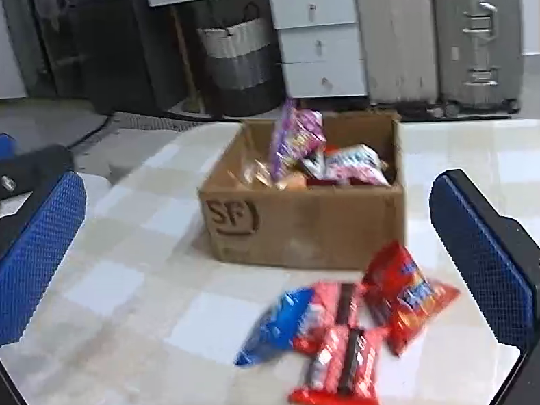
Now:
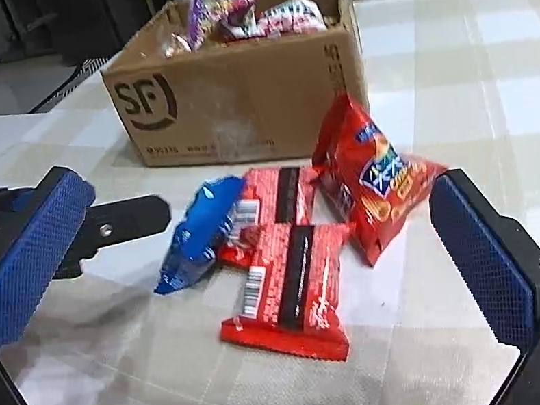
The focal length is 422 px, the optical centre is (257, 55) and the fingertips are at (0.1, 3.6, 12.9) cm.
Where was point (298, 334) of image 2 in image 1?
[348, 400]
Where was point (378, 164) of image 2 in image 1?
[412, 288]
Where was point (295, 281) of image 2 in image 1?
[349, 365]
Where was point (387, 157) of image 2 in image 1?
[419, 285]
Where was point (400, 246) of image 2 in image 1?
[419, 344]
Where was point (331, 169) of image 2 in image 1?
[376, 286]
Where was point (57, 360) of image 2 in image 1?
out of view
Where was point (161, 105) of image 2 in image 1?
[246, 222]
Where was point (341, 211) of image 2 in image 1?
[381, 318]
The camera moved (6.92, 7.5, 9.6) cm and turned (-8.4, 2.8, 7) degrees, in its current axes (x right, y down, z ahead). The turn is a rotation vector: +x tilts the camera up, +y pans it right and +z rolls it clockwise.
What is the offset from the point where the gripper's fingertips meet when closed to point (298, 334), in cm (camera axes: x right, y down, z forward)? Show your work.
In image 1: (348, 400)
Lens distortion: too large to triangulate
Estimated depth ≈ 19.8 cm
Right of the camera ≈ 2.3 cm
Down from the camera ≈ 15.7 cm
From the fingertips = (right, down, depth) − fingertips = (2.3, 15.7, 19.8) − (0.1, 3.6, 12.9) = (2.2, 12.1, 6.9) cm
Is that point where the fingertips would close? no
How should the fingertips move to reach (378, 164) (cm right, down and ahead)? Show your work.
In image 1: (412, 288)
Lens distortion: too large to triangulate
Estimated depth ≈ 25.7 cm
Right of the camera ≈ 7.8 cm
Down from the camera ≈ 7.0 cm
From the fingertips = (right, down, depth) − fingertips = (7.8, 7.0, 25.7) − (0.1, 3.6, 12.9) = (7.7, 3.4, 12.8) cm
Is that point where the fingertips would close? no
